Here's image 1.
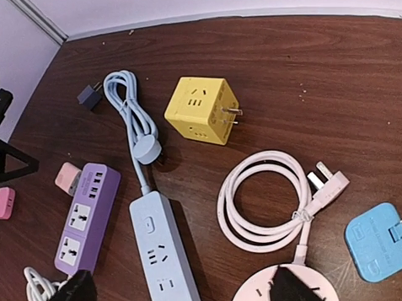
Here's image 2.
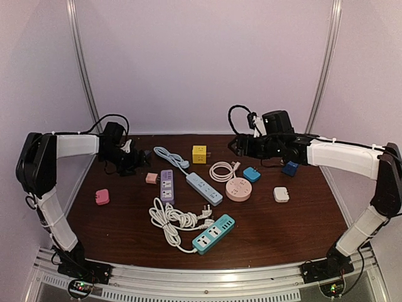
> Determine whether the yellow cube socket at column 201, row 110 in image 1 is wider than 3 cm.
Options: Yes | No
Yes
